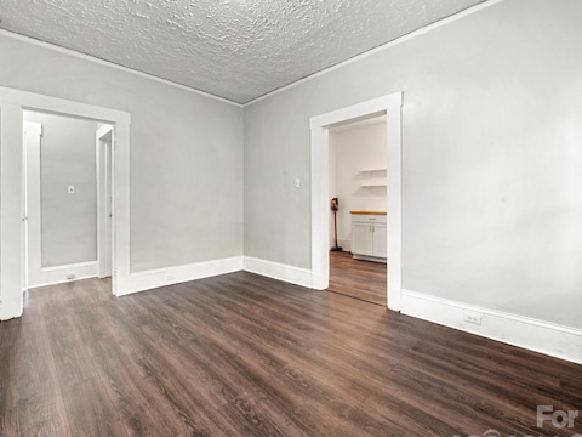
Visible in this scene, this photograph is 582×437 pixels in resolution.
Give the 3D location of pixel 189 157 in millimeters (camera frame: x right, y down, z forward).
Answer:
(-1502, -897, 3899)

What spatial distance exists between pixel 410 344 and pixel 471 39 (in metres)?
2.62

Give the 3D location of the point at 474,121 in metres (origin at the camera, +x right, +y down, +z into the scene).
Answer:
(1.57, -0.84, 2.48)

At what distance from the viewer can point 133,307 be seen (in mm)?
2877

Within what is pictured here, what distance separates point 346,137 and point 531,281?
17.1 ft

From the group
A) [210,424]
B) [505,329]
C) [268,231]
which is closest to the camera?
[210,424]

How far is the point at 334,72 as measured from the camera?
11.0 feet

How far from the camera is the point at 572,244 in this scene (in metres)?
2.11

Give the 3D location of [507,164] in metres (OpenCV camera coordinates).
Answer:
(1.73, -0.44, 2.34)

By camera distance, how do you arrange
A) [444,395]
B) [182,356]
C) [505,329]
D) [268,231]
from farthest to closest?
[268,231]
[505,329]
[182,356]
[444,395]

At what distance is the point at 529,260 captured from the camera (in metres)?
2.26

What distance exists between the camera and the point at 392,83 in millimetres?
2907

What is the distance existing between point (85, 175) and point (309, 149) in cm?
342

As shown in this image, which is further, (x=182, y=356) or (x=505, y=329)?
(x=505, y=329)

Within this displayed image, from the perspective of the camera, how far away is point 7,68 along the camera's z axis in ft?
8.09

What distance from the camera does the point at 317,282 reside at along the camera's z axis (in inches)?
143

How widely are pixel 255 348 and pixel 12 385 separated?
1529 mm

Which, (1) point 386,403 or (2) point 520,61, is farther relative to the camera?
(2) point 520,61

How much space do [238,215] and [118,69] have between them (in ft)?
8.32

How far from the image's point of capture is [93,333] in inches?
90.0

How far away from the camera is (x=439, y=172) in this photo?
2662 millimetres

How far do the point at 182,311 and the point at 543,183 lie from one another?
132 inches
